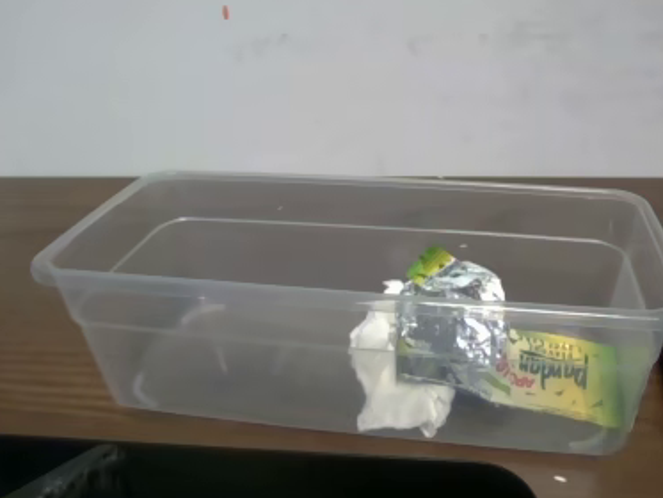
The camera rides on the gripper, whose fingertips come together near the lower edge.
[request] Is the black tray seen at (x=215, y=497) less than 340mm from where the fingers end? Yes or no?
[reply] Yes
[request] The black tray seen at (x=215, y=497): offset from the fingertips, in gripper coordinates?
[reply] Left 89mm; down 142mm; forward 124mm
